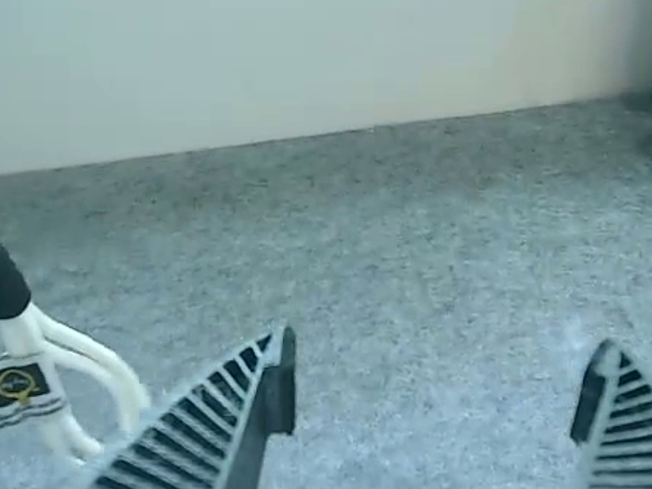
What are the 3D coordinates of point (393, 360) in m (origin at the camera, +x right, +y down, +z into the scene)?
(0.033, 0.057, 0.324)

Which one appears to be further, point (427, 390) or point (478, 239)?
point (478, 239)

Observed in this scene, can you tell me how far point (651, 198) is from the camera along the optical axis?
0.418 m

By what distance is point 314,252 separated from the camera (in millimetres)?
400

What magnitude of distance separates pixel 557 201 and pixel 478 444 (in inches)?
7.92

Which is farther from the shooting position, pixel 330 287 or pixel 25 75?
pixel 25 75

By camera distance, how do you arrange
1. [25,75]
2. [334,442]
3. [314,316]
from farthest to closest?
1. [25,75]
2. [314,316]
3. [334,442]

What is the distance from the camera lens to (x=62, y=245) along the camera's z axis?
42.7cm

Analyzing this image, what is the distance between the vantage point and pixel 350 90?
501 millimetres

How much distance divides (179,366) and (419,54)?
0.295 m

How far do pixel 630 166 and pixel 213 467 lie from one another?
42.8 centimetres

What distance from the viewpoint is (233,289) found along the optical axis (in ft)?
1.240

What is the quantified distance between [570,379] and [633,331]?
0.162 ft

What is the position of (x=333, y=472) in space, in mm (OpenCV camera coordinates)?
(3, 94, 278)

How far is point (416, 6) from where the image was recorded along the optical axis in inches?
18.39

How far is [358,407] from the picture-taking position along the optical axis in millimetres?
303

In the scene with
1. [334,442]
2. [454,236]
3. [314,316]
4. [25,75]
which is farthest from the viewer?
[25,75]

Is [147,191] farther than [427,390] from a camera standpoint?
Yes

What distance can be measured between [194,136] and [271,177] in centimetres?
8.0

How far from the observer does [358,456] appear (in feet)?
0.927

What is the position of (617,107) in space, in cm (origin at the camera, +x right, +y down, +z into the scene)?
(23.1, -10.9, 51.5)

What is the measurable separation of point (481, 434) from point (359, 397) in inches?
2.22

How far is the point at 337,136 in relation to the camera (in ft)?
1.690
